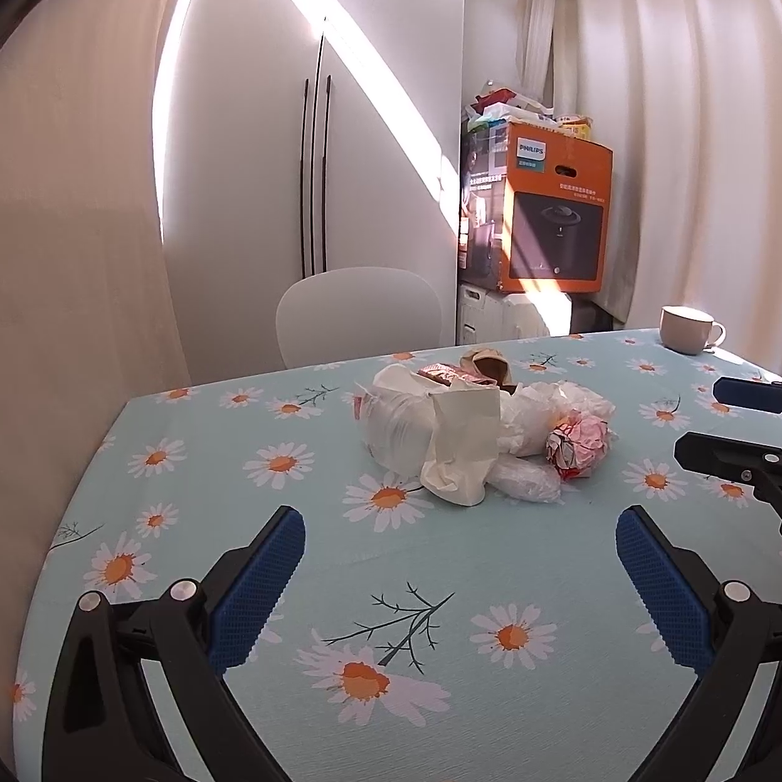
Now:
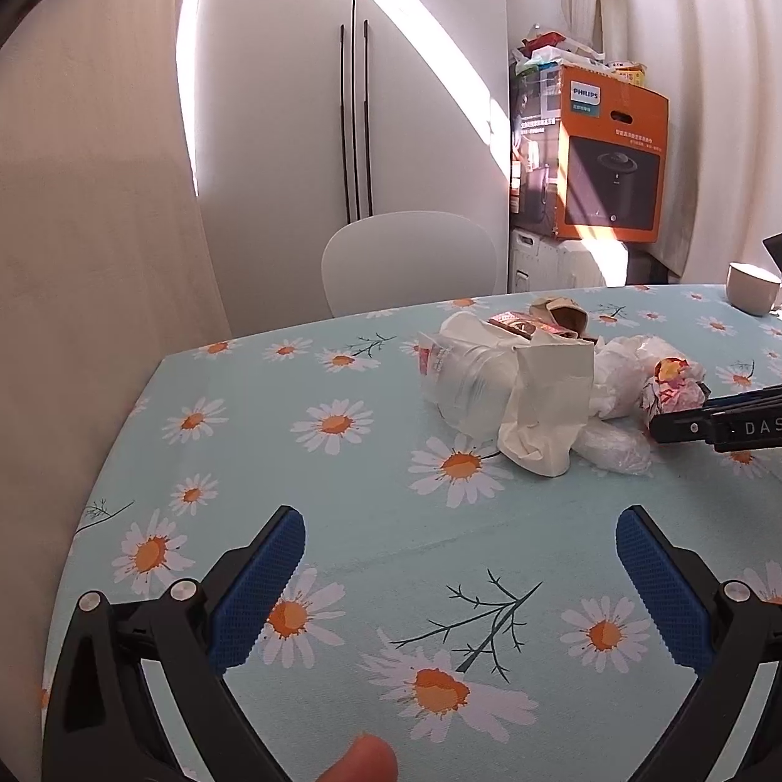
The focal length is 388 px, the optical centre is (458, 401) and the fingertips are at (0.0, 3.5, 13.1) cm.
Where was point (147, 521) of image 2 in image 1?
[115, 541]
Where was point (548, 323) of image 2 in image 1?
[470, 372]
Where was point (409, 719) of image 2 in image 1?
[337, 704]
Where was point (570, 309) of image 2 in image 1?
[494, 359]
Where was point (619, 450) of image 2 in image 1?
[529, 481]
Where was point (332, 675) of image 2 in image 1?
[271, 667]
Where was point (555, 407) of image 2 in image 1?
[469, 445]
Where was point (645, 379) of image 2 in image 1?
[557, 419]
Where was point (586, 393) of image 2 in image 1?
[495, 432]
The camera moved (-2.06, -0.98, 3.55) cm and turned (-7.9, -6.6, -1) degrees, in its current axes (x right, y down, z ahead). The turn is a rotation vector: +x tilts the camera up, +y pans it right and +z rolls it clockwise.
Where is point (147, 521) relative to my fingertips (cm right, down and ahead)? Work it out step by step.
Same point in image 1: (115, 541)
Lens distortion: too large to triangulate
Depth by eye ~ 18.0 cm
Right of the camera ~ -20.1 cm
Down from the camera ~ 7.7 cm
From the fingertips = (right, down, depth) - fingertips = (-20.1, 7.7, 18.0) - (0.0, 3.5, 13.1) = (-20.1, 4.2, 4.9) cm
If I closed now, would that point be between the fingertips? no
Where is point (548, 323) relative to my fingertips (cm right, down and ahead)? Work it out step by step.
Same point in image 1: (470, 372)
Lens distortion: too large to triangulate
Depth by eye ~ 29.7 cm
Right of the camera ~ 7.1 cm
Down from the camera ~ -6.2 cm
From the fingertips = (right, down, depth) - fingertips = (7.1, -6.2, 29.7) - (0.0, 3.5, 13.1) = (7.1, -9.7, 16.6) cm
If I closed now, would that point be between the fingertips? no
